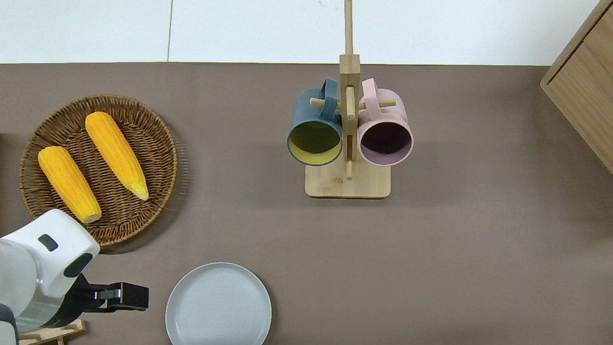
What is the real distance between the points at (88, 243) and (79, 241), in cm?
0.9
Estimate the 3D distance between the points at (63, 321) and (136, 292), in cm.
8.7
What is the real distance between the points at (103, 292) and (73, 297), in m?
0.05
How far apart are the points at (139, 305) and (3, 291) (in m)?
0.19
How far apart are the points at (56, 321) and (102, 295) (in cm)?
6.0
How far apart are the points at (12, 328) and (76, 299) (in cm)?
12.3
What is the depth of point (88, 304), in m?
0.55
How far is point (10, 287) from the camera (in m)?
0.43
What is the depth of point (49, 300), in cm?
47.7
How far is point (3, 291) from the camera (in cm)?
42.0
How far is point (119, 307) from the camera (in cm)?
60.7
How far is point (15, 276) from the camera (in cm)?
43.4
